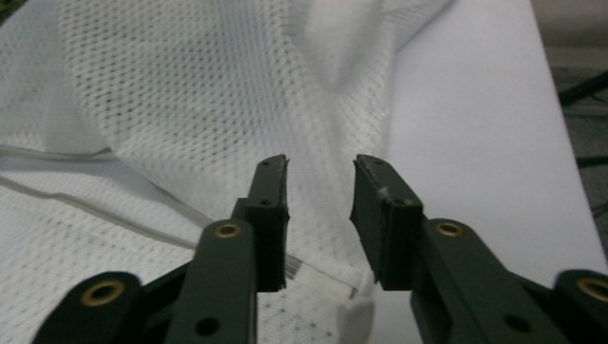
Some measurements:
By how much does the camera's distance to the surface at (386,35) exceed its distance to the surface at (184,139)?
4.7 centimeters

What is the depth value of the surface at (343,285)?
13.4 centimeters

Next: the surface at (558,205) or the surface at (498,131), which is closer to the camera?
The surface at (558,205)

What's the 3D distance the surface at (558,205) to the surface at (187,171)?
20.4 centimeters

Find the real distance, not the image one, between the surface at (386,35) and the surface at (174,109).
17.7 centimeters

